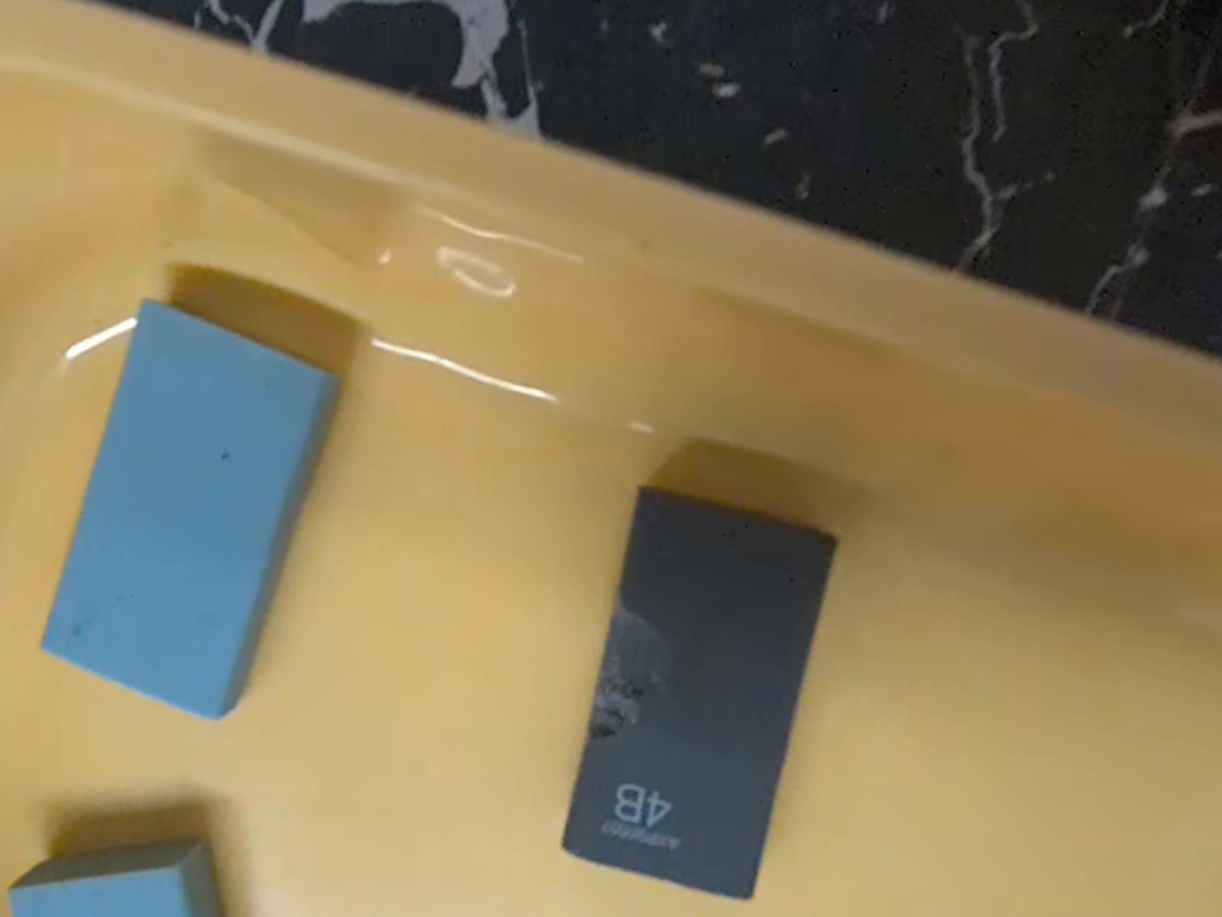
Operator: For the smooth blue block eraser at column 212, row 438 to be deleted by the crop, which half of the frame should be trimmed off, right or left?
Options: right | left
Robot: left
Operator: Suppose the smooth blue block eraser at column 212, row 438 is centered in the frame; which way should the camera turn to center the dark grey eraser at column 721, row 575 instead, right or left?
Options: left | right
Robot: right
